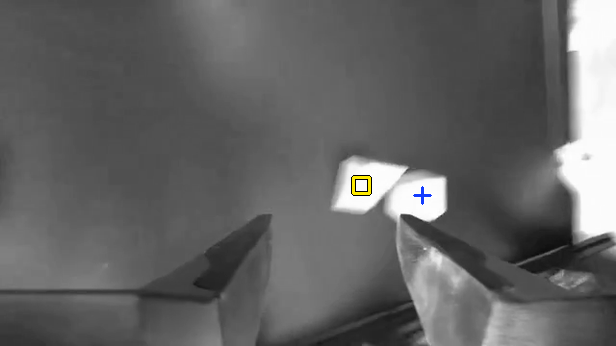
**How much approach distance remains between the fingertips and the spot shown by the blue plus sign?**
116 mm more.

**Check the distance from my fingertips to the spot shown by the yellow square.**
Estimated at 132 mm.

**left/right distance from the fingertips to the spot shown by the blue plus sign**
Something like 72 mm right.

